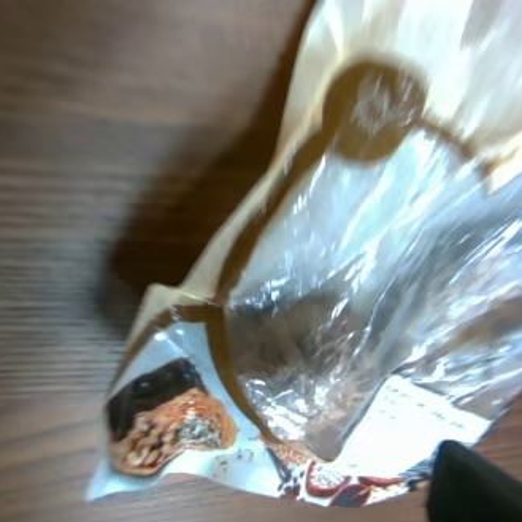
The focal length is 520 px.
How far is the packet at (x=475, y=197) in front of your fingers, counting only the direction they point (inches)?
2.1 inches.
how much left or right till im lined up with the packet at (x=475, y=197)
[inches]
Right by 2.8 inches.
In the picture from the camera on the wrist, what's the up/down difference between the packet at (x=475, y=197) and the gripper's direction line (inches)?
Up by 1.4 inches.
